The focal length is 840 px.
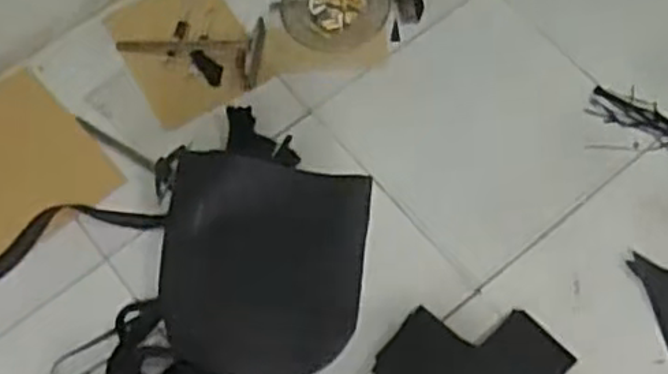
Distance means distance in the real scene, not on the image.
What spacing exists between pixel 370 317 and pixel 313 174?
0.244m

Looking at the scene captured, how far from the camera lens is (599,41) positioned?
136.7 centimetres

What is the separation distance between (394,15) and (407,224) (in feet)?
1.195

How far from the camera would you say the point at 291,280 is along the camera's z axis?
1.235m

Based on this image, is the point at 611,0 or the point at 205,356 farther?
the point at 611,0

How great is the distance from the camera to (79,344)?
119.2 cm

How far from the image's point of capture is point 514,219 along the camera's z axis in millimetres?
1255

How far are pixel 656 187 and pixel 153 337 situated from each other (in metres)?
0.784

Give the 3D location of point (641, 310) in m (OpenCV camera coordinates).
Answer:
(0.448, 0.180, 1.201)

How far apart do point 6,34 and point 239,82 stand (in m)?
0.453

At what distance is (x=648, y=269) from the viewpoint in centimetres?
122.3

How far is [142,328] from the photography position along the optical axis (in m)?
1.196

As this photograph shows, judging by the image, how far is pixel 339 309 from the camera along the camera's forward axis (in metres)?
1.222

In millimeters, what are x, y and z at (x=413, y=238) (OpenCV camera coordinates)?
(119, 77, 1252)

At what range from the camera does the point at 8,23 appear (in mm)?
1486

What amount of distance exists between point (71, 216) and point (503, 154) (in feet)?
2.190

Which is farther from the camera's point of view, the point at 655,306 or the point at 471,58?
the point at 471,58

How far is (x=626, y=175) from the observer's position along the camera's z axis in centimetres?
127.9

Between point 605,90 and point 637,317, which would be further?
point 605,90

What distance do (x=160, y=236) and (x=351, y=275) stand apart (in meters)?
0.289

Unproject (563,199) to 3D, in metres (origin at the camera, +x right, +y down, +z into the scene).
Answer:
(0.350, 0.020, 1.265)
